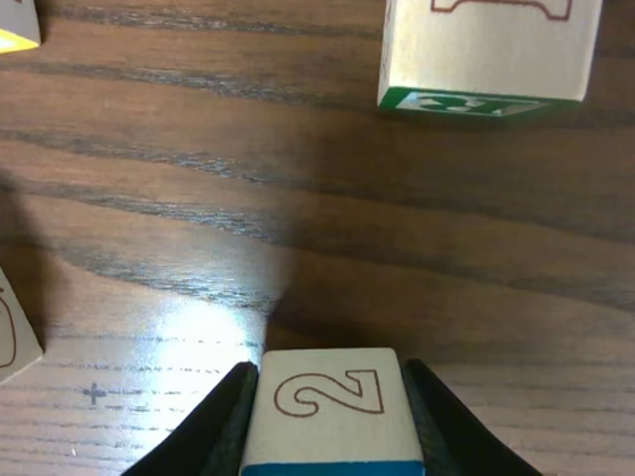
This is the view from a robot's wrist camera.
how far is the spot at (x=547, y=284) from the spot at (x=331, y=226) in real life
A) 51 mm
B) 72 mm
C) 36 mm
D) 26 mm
A
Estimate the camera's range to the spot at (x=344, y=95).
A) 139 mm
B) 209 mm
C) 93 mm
C
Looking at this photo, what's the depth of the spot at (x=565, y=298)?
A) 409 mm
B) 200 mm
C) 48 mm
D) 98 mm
D
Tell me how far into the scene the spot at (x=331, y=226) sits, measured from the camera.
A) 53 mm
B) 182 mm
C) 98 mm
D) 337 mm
C
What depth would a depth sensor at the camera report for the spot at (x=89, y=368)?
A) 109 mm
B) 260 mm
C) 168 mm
A
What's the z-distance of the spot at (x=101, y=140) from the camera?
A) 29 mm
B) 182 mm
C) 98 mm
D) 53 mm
C
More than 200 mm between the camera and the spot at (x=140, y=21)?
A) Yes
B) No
B
